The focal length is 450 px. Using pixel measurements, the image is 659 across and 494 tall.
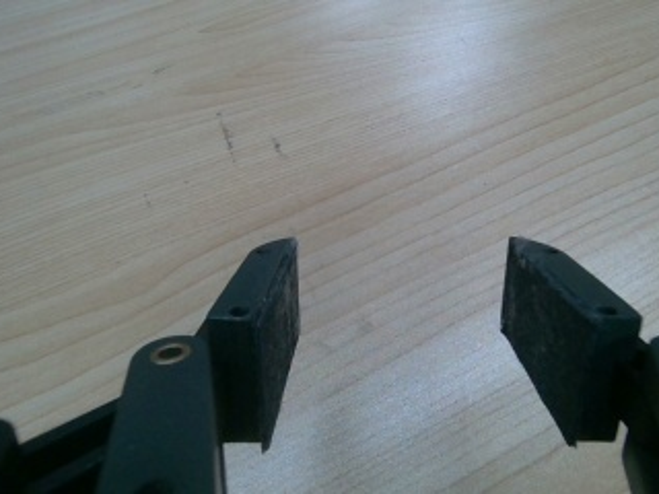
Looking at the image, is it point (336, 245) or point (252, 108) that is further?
point (252, 108)

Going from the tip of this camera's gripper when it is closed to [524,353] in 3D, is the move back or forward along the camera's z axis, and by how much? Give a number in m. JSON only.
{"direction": "back", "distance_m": 0.021}

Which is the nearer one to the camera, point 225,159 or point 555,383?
point 555,383

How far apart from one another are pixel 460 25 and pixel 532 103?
75mm

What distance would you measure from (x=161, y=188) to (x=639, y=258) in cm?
20.1

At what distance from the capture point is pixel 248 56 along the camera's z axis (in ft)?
0.847

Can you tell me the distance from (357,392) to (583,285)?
8.9 cm

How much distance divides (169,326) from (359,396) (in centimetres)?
7.5

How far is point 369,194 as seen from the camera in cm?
19.2

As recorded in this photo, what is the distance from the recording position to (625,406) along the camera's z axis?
69 mm

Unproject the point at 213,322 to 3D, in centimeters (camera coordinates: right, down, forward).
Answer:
(-1.8, 1.2, 7.3)

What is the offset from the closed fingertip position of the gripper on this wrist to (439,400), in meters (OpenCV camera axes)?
(0.019, 0.042, 0.029)

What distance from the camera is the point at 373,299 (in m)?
0.165

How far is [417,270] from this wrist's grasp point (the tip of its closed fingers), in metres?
0.059

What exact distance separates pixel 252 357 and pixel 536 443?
10.4 centimetres

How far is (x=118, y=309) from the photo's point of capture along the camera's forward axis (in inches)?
6.91

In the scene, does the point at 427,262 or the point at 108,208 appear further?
the point at 108,208

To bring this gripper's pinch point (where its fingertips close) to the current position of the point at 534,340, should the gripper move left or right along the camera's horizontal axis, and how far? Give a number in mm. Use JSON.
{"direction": "right", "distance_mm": 25}

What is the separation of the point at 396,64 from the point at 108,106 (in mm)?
156

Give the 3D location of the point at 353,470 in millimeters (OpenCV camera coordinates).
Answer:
(7, 68, 134)

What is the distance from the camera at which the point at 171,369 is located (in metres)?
0.066

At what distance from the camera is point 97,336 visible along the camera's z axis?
17.0cm

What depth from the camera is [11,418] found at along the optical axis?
157mm

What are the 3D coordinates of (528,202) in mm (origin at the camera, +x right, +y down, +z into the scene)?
(82, -18, 180)

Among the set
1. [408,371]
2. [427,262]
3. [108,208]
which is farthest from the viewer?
[108,208]

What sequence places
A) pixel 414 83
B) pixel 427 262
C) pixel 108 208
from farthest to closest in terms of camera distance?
pixel 414 83 > pixel 108 208 > pixel 427 262

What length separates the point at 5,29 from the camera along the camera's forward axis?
0.991 ft
